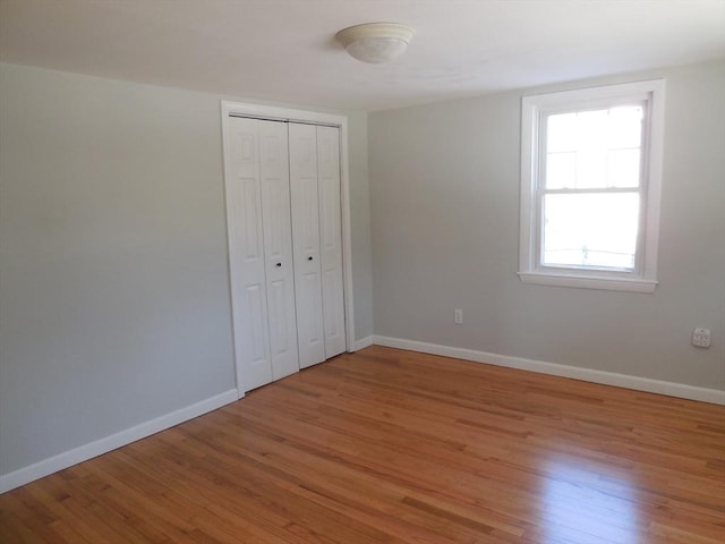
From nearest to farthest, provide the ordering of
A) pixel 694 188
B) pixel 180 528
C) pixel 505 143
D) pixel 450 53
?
1. pixel 180 528
2. pixel 450 53
3. pixel 694 188
4. pixel 505 143

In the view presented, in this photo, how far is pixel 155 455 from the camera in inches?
122

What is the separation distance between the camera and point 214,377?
12.4 feet

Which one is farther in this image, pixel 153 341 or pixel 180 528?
pixel 153 341

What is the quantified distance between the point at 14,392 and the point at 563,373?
12.3 feet

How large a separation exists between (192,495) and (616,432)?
8.27 feet

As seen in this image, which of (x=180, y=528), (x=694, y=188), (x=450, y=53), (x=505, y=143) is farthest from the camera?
(x=505, y=143)

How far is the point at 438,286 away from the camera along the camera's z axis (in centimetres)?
470

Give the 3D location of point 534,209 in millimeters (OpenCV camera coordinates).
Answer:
(1381, -506, 4105)

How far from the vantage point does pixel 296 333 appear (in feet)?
14.5

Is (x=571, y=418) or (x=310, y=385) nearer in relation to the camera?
(x=571, y=418)

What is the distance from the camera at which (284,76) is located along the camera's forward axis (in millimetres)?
3260

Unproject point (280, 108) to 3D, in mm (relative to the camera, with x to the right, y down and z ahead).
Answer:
(-654, -1303, 4062)

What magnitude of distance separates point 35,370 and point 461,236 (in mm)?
3271

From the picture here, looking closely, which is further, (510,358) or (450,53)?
(510,358)

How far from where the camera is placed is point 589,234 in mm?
3928

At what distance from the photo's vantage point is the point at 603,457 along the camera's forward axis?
9.45 feet

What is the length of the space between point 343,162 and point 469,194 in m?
1.19

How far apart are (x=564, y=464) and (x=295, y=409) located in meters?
1.83

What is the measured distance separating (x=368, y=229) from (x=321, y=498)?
2.92 meters

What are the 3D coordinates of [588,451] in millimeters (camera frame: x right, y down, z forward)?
(1306, 1037, 2947)

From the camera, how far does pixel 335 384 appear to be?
415 cm

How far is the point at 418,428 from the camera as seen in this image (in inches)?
131
